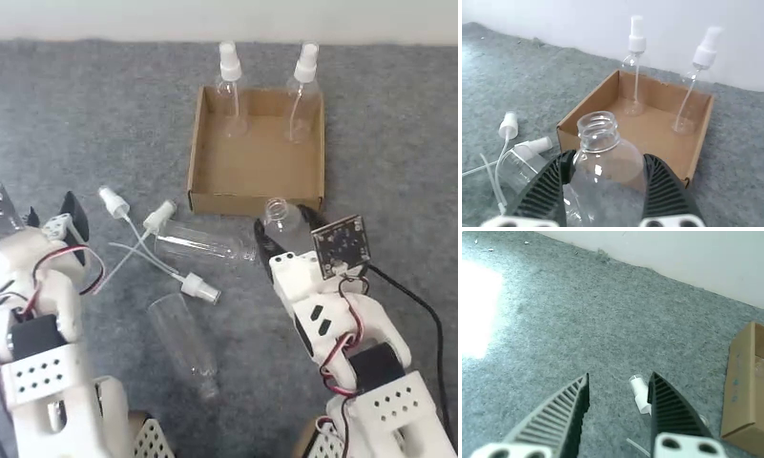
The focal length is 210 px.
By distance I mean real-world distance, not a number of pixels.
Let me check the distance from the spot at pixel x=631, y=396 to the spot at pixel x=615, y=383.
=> 0.9 in
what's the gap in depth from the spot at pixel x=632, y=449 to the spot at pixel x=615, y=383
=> 1.3 in
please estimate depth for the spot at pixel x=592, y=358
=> 9.8 in
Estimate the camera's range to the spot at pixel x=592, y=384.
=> 9.2 in
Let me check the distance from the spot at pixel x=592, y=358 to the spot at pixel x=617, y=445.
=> 3.7 in
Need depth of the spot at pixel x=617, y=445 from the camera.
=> 8.0 in
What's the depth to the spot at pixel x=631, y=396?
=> 9.1 in
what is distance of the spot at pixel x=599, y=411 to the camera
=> 8.6 in
